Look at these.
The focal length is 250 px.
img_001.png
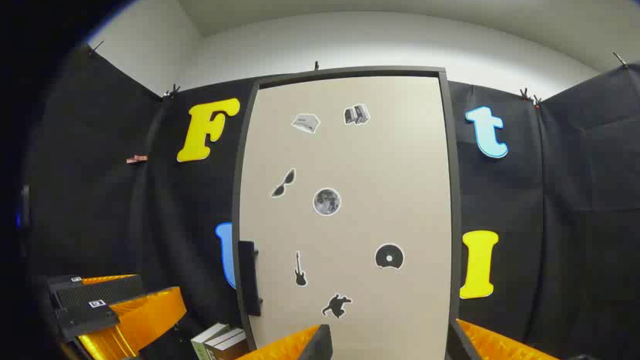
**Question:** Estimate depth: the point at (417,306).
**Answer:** 31.7 cm

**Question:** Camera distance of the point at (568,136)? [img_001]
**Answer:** 57.2 cm

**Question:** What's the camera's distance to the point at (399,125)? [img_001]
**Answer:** 40.7 cm

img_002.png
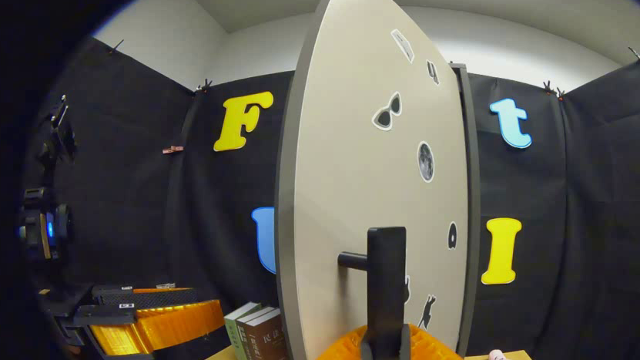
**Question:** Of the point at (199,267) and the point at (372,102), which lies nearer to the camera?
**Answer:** the point at (372,102)

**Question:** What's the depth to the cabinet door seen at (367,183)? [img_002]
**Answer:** 17.5 cm

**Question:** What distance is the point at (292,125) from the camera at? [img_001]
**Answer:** 46.4 cm

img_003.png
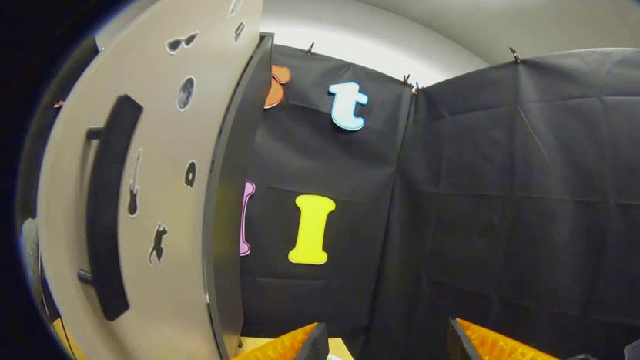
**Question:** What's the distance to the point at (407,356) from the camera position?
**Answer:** 76.2 cm

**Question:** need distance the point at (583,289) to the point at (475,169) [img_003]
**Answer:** 58.8 cm

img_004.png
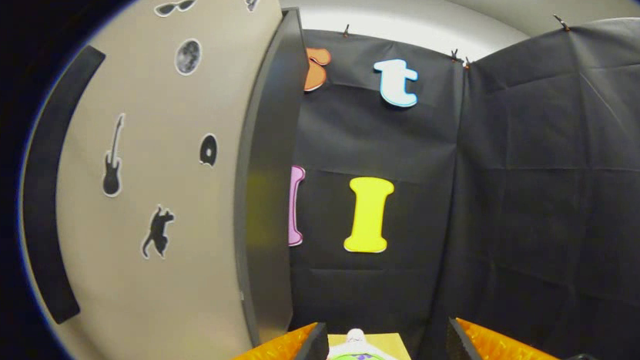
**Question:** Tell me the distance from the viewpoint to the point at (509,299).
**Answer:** 53.0 cm

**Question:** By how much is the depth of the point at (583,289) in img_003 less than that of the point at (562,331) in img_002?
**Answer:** 16.3 cm

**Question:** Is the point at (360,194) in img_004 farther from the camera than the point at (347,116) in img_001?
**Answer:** yes

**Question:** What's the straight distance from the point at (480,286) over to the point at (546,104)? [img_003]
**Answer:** 74.1 cm

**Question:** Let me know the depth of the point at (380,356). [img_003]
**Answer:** 88.8 cm

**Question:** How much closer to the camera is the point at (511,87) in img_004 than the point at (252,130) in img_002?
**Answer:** 34.9 cm

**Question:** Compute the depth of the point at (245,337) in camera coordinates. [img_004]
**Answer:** 32.2 cm

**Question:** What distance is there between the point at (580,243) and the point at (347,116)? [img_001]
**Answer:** 88.5 cm

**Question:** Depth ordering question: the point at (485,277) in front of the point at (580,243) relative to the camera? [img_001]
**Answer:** no

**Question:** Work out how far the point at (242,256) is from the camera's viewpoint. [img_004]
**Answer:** 34.7 cm

